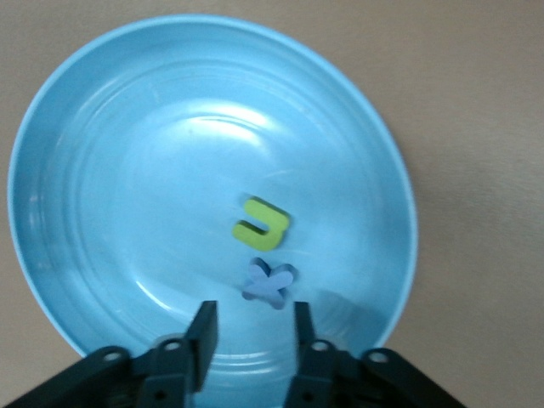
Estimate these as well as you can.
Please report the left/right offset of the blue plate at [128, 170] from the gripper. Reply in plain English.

It's 6.6 centimetres left.

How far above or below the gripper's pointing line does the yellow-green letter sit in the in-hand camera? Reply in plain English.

I'd say 5.3 centimetres up.

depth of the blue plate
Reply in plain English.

Depth: 17.1 centimetres.

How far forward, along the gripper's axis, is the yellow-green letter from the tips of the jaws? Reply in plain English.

Approx. 0.6 centimetres.

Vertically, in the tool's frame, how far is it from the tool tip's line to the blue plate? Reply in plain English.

Nudge it 8.1 centimetres up.

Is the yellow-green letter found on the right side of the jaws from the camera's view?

Yep.

